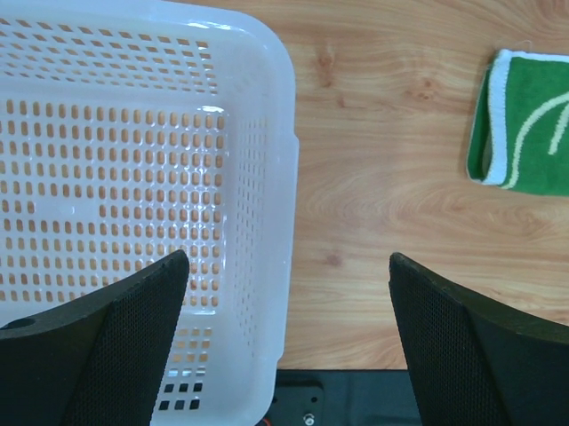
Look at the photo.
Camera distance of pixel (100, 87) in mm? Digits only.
263
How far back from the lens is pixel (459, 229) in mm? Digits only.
331
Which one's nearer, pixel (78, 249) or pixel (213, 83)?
pixel (213, 83)
